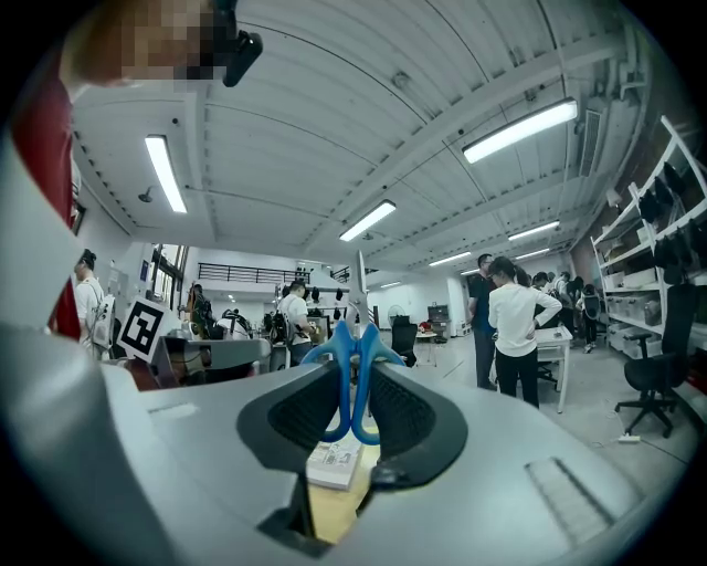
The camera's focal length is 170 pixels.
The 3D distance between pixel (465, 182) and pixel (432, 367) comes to 318 centimetres.
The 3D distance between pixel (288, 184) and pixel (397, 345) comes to 269 centimetres.
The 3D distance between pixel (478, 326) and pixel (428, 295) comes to 341 centimetres.
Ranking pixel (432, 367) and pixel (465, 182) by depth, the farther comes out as pixel (432, 367).
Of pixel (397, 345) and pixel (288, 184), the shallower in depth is pixel (288, 184).
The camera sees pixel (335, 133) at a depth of 124 centimetres.
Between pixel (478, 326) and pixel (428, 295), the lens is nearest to pixel (478, 326).
